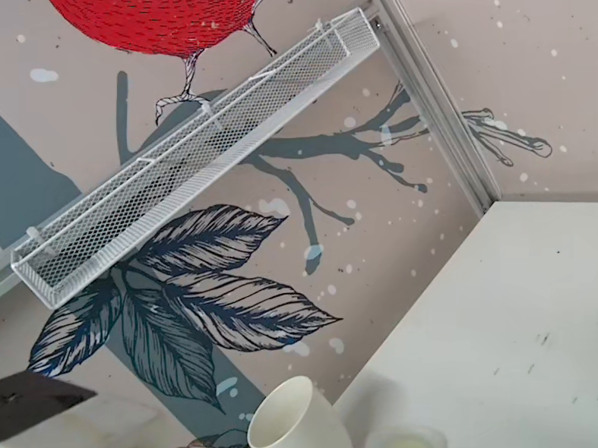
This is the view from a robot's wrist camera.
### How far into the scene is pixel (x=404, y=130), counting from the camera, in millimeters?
about 787mm

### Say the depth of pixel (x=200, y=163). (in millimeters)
about 613mm

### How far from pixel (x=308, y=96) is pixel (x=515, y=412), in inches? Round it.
about 16in

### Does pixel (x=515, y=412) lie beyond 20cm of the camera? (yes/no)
yes

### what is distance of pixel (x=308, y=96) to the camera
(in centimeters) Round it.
about 63cm

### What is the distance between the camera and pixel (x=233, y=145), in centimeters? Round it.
about 62cm

